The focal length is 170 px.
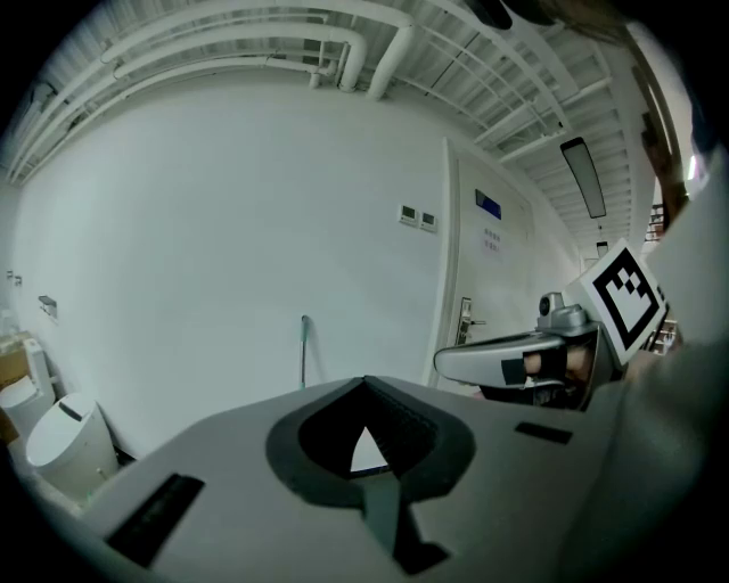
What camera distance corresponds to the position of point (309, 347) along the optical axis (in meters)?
0.641

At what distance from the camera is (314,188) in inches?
24.67

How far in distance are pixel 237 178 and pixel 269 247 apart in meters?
0.340

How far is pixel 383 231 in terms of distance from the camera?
724 mm

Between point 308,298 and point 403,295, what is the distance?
41.3 cm

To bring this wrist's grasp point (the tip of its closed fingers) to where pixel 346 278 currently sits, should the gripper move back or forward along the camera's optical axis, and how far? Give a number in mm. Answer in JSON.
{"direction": "forward", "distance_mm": 571}

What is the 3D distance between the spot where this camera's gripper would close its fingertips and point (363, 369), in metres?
0.672

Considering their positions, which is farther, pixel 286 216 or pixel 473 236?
pixel 473 236

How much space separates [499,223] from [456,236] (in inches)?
20.07

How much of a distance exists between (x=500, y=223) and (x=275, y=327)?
1501 millimetres

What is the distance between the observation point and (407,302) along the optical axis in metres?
0.772

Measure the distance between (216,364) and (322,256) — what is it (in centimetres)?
61.2

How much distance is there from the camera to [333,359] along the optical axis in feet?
2.204

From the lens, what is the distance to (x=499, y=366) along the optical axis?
9.9 cm

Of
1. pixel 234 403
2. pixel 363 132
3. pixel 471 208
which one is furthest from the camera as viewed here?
pixel 471 208

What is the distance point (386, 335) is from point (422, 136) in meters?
1.144

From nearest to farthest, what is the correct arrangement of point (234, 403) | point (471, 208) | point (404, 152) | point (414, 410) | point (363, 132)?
point (414, 410)
point (234, 403)
point (363, 132)
point (404, 152)
point (471, 208)

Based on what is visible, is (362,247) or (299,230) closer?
(299,230)

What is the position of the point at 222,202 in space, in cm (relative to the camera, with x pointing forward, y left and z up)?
(51.4, 56.2, 35.2)

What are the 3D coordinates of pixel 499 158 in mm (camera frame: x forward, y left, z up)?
(1043, -1165, 1159)

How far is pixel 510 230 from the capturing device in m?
1.041

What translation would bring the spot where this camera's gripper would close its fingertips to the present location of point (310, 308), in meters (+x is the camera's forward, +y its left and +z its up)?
(0.529, 0.220, -0.011)

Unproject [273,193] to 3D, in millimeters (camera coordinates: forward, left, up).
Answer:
(577, 362, 389)

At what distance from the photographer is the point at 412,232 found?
2.532 feet

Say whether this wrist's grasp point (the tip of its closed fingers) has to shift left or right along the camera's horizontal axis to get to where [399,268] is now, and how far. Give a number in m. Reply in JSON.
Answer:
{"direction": "right", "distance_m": 0.141}

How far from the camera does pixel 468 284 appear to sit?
893 millimetres

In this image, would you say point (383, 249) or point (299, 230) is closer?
point (299, 230)
